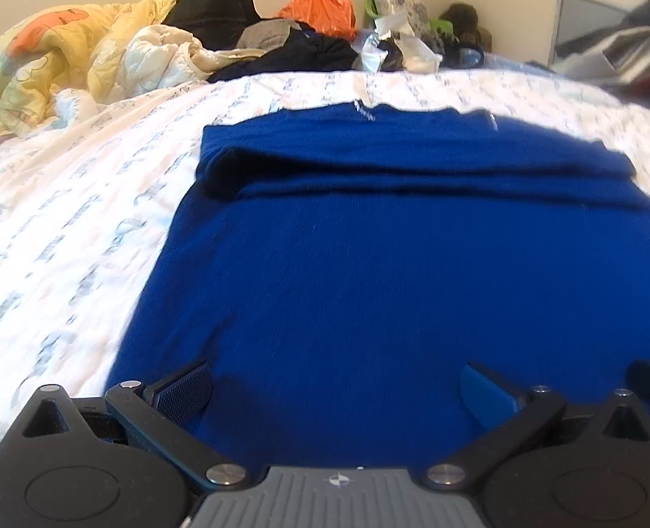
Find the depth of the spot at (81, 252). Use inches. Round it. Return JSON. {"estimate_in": 9}
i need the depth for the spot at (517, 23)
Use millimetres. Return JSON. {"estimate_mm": 1966}
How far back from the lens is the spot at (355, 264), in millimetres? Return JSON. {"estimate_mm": 197}
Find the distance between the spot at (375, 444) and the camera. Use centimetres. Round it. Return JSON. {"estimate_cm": 12}
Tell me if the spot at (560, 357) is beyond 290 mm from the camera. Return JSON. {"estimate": false}
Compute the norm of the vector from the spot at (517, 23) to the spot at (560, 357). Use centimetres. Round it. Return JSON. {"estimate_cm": 280}
